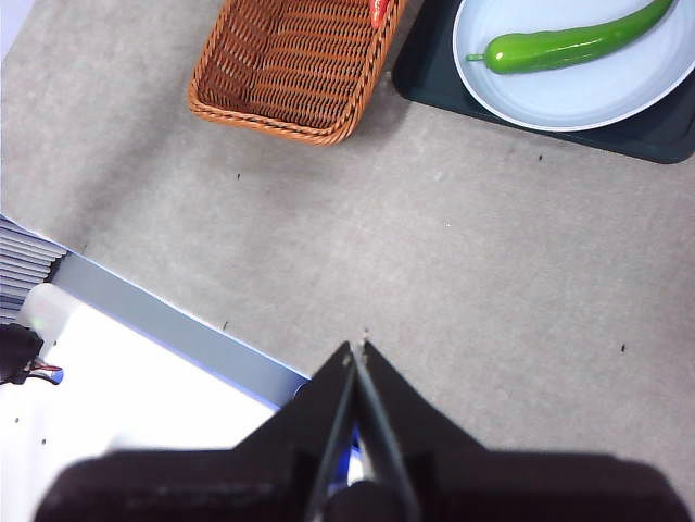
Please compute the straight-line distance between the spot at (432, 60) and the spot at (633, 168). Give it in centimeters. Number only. 20.5
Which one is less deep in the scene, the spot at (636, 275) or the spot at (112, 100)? spot at (636, 275)
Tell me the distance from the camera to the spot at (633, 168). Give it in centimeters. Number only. 39.0
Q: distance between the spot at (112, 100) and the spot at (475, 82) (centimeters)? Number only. 45.1
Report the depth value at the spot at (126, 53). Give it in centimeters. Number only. 62.8
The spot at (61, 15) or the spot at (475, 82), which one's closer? spot at (475, 82)
